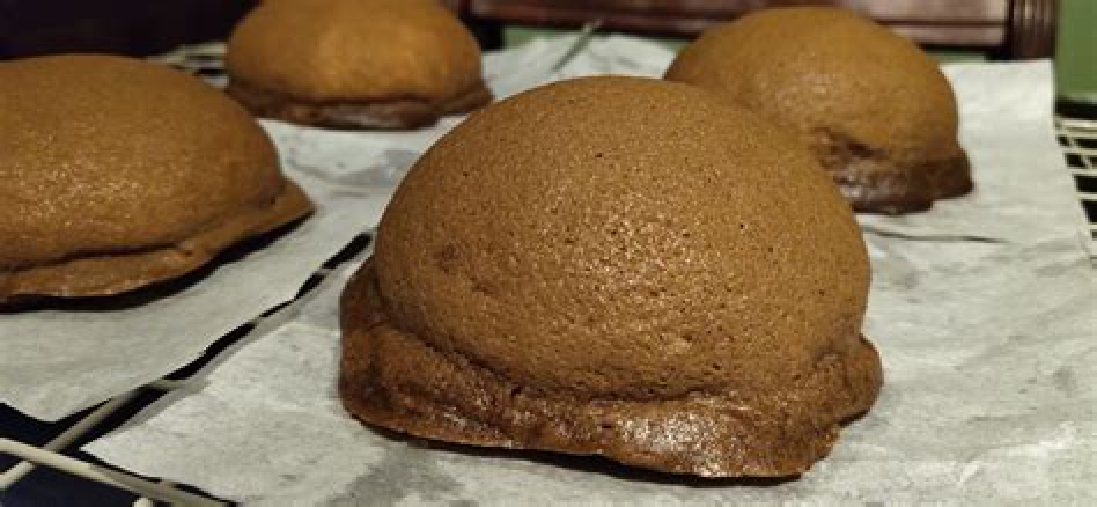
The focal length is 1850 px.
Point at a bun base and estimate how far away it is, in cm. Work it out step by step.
Pixel: (593, 422)
Edges: (343, 376), (862, 413)
Apparent size = √((862 − 343)² + (413 − 376)²) = 520 px
True size ≈ 9.7 cm
Distance = focal length × true size ÷ apparent size = 1850 × 9.7 ÷ 520 = 34.5 cm
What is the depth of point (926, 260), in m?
0.441
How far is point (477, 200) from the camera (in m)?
0.354
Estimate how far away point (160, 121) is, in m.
0.429
